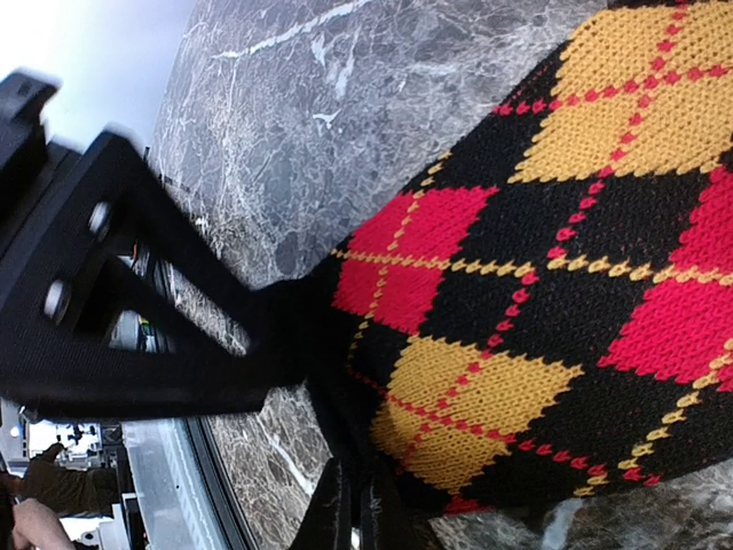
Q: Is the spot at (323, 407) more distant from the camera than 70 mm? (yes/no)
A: yes
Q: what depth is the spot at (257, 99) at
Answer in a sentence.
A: Looking through the camera, the spot at (257, 99) is about 180 mm away.
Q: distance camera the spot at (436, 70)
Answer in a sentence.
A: The camera is separated from the spot at (436, 70) by 89 mm.
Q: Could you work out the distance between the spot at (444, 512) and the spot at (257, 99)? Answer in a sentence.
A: Taking depth into account, the spot at (444, 512) and the spot at (257, 99) are 190 mm apart.
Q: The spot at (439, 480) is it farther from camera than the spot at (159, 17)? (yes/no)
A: no
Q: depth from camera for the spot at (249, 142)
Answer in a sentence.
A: The range from the camera to the spot at (249, 142) is 183 mm.
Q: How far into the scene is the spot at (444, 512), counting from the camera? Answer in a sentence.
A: The camera's distance to the spot at (444, 512) comes out to 74 mm.
